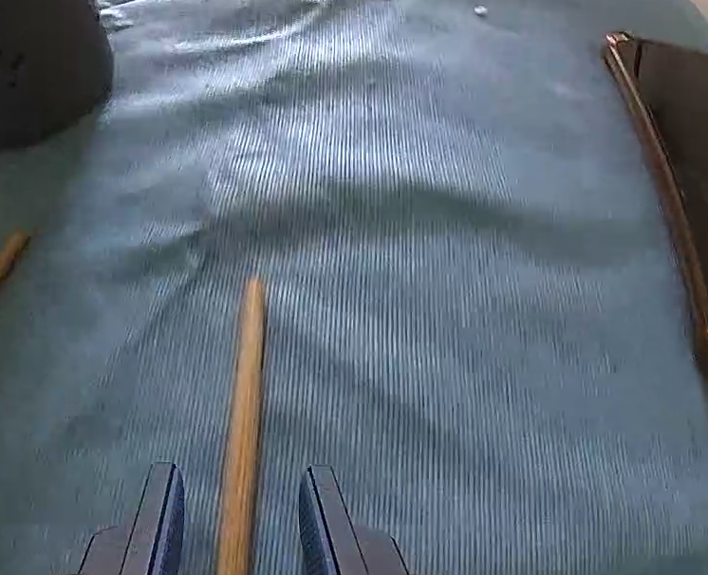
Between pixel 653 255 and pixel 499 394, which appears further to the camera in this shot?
pixel 653 255

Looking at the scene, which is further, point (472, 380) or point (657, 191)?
point (657, 191)

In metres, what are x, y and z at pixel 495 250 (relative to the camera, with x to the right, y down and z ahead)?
(0.042, -0.011, 0.169)

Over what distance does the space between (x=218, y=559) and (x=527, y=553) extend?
0.235 feet

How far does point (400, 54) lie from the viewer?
22.0 cm

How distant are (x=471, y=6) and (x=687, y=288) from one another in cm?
16.0

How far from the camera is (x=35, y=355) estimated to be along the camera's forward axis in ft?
0.475

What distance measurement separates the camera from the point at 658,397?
0.144 metres

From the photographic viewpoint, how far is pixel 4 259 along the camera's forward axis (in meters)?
0.159

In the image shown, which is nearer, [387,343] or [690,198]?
[387,343]

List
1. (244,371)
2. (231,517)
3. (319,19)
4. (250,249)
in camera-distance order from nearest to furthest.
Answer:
(231,517), (244,371), (250,249), (319,19)

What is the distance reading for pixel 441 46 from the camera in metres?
0.225

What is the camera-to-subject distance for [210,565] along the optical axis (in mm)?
118

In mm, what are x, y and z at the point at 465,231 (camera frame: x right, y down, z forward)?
(34, -17, 172)

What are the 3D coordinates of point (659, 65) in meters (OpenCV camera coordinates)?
(0.136, -0.096, 0.216)

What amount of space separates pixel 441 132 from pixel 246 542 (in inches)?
5.67

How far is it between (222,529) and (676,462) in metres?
0.118

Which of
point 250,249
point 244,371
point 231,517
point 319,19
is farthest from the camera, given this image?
point 319,19

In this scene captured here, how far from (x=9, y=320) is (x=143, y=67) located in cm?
12.3

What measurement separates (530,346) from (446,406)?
0.030 m

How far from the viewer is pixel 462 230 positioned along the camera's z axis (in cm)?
17.3

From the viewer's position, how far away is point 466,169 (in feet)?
0.609

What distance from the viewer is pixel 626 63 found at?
216mm
